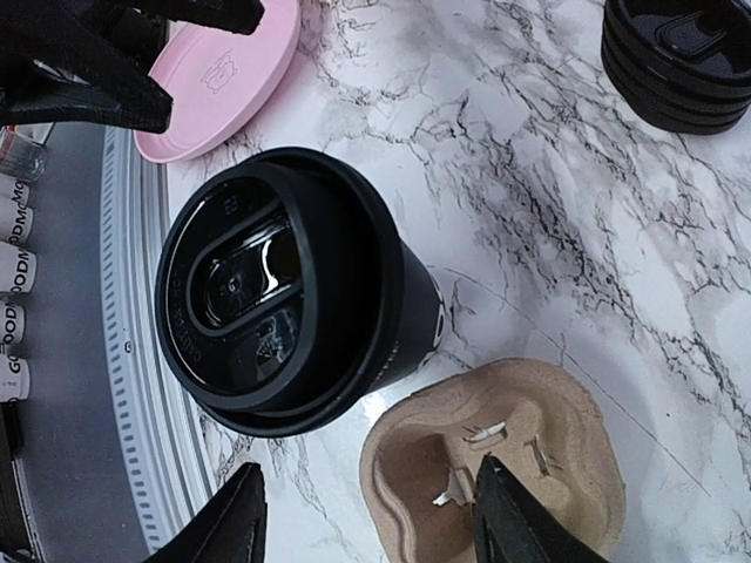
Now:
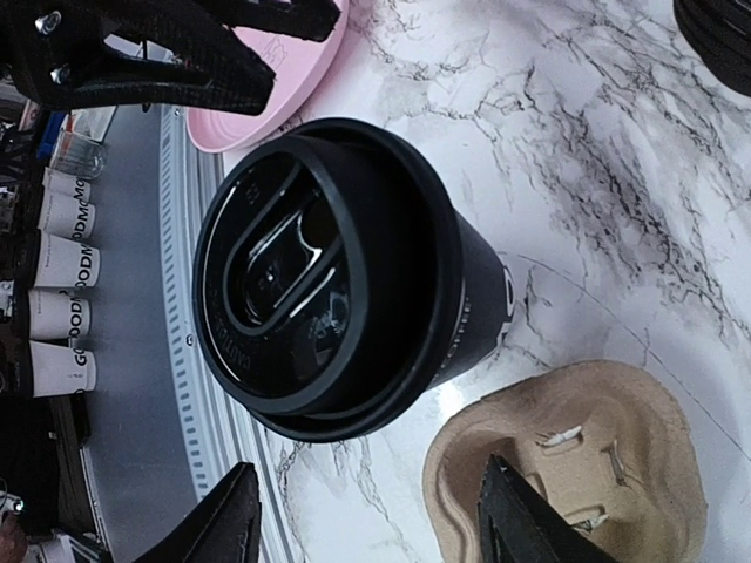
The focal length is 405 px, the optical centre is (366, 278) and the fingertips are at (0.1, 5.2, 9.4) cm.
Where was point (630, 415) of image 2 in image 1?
[549, 408]
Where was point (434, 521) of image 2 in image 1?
[372, 510]
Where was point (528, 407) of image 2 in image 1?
[455, 401]
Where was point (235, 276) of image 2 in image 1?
[198, 281]
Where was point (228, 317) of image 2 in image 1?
[189, 318]
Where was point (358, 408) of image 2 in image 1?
[306, 407]
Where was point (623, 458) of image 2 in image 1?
[545, 449]
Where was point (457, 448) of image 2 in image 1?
[390, 441]
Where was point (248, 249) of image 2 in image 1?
[212, 257]
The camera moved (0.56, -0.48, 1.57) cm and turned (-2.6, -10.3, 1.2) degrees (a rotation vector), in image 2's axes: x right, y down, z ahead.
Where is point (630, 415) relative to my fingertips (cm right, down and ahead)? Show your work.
In image 1: (549, 408)
Lens distortion: too large to triangulate
Depth ≈ 11.6 cm
Right of the camera ≈ 9.3 cm
Down from the camera ≈ 4.8 cm
From the fingertips = (right, down, depth) - fingertips = (9.3, 4.8, 11.6) - (0.1, 5.2, 9.4) = (9.2, -0.4, 2.2) cm
Between the fingers? no
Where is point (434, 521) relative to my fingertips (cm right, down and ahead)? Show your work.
In image 1: (372, 510)
Lens distortion: too large to triangulate
Depth ≈ 14.3 cm
Right of the camera ≈ 2.8 cm
Down from the camera ≈ 9.9 cm
From the fingertips = (right, down, depth) - fingertips = (2.8, 9.9, 14.3) - (0.1, 5.2, 9.4) = (2.7, 4.7, 4.9) cm
Between the fingers? no
